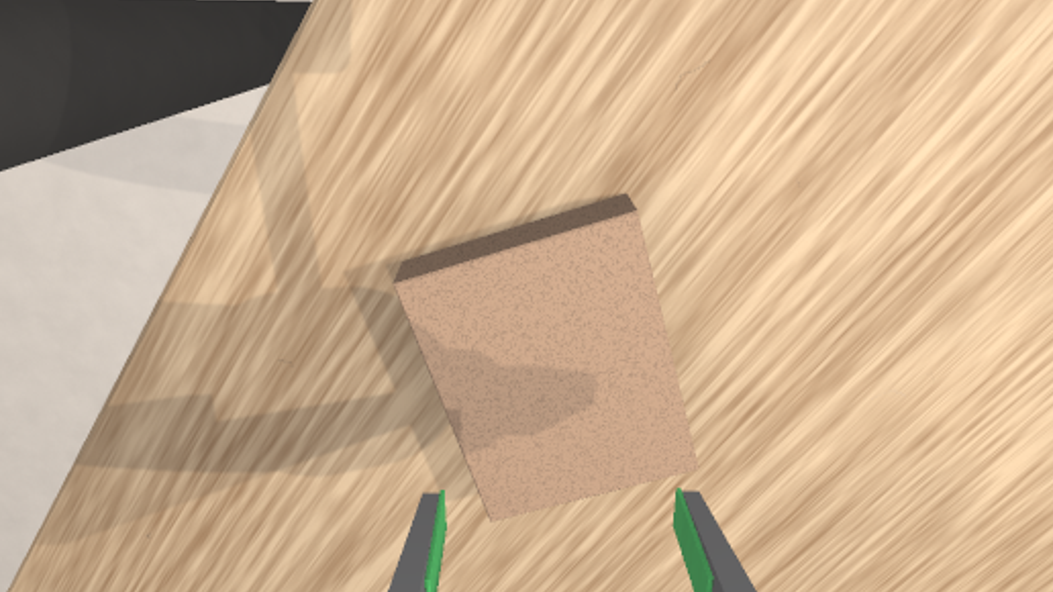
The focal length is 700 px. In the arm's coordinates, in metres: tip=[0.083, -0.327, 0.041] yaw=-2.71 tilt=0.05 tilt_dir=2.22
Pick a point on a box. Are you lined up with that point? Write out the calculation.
Box: at (552, 358)
Going straight down, the gripper lands at: (546, 374)
Offset right in the image ≈ 0.002 m
Offset up in the image ≈ 0.007 m
Image right, in the arm's axes = (cos(yaw), sin(yaw)) = (cos(-2.71), sin(-2.71)) = (-0.908, -0.418)
Image up, in the arm's axes = (-sin(yaw), cos(yaw)) = (0.418, -0.908)
Move = offset right × image right + offset up × image up = 0.002 × (-0.908, -0.418) + 0.007 × (0.418, -0.908) = (0.001, -0.007) m
Target = tip + move = (0.083, -0.327) + (0.001, -0.007) = (0.084, -0.334) m
Distance to move = √(0.001² + (-0.007)²) = 0.007 m
Lined up (within 0.02 m)? 0.007 < 0.02, so yes
